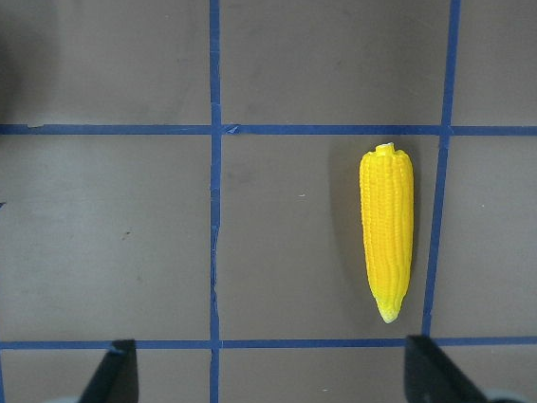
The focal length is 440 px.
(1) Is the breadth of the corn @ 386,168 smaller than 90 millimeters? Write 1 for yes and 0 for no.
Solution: 1
